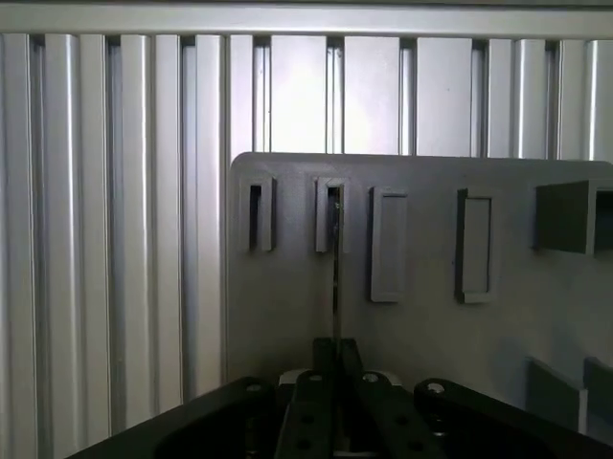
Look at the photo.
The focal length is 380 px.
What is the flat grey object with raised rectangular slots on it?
It looks like a grey fixture board with raised holders and slots.
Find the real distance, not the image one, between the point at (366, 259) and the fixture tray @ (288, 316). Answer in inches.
2.0 inches
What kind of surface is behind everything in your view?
It is a silvery, metallic-looking surface with long parallel grooves.
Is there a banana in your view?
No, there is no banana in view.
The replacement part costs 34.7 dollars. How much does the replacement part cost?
The replacement part costs 34.7 dollars.
